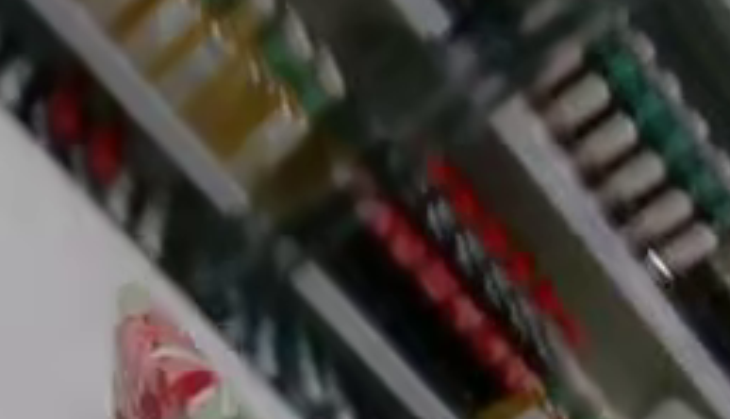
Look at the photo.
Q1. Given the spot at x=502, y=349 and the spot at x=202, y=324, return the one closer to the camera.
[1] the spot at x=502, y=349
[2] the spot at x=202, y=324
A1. [2] the spot at x=202, y=324

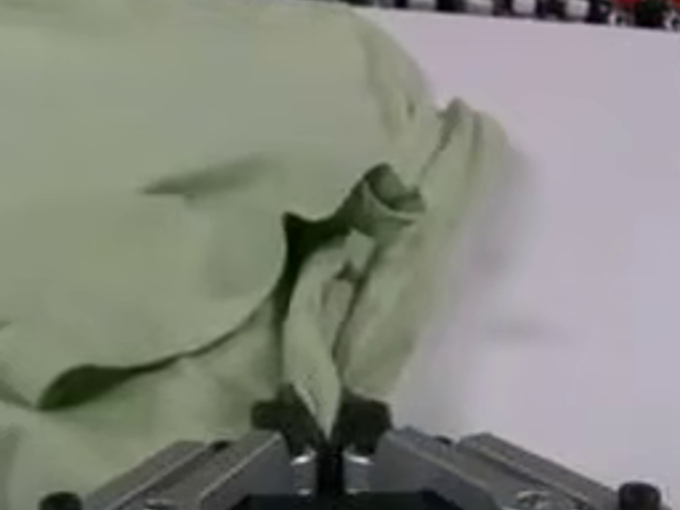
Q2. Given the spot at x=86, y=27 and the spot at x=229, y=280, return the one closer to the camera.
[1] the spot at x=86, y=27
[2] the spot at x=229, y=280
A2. [2] the spot at x=229, y=280

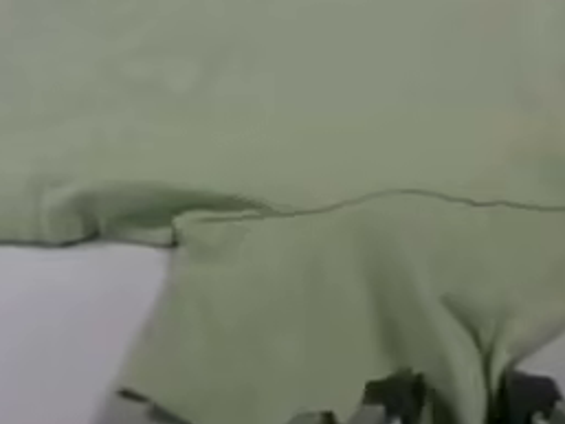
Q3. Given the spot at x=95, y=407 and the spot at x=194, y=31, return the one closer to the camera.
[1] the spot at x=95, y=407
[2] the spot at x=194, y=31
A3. [1] the spot at x=95, y=407

